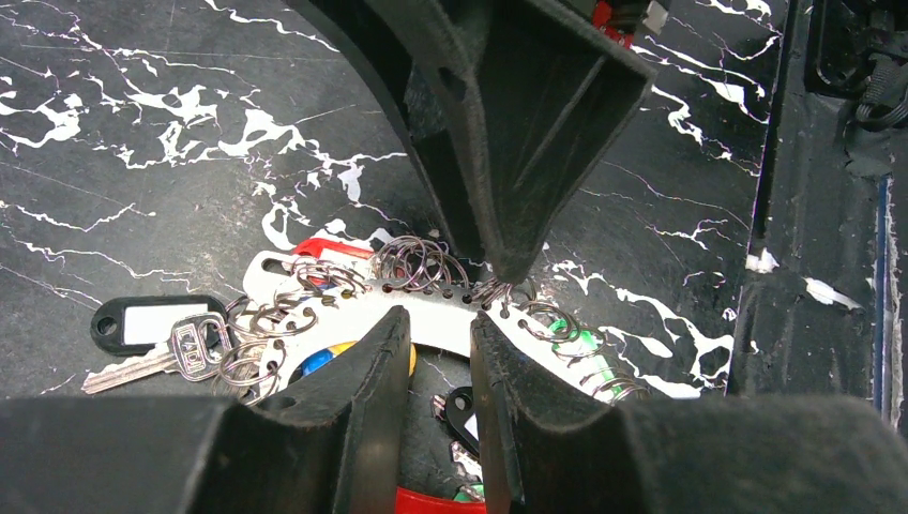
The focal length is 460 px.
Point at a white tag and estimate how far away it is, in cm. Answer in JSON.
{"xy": [149, 320], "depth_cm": 17.6}
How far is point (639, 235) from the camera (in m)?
0.222
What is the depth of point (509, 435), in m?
0.065
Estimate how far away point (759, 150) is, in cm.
25.2
